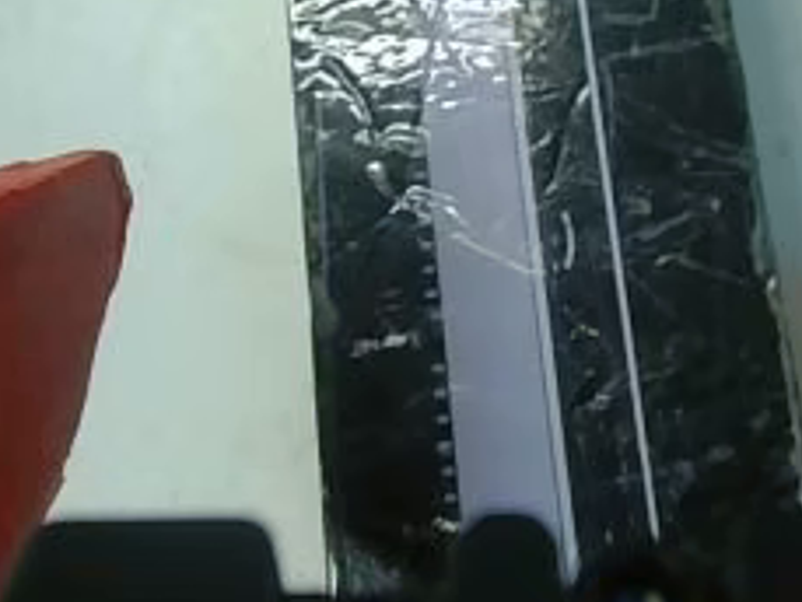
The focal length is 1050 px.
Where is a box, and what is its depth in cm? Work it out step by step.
Position in the image: (537, 215)
Edge pixels: (306, 222), (752, 148)
Size in pixels = √((752 − 306)² + (222 − 148)²) = 452 px
Physical size ≈ 5.6 cm
Distance = focal length × physical size ÷ size in pixels = 1050 × 5.6 ÷ 452 = 13.0 cm
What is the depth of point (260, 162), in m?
0.166
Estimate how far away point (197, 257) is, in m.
0.165
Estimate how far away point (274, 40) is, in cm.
16.9
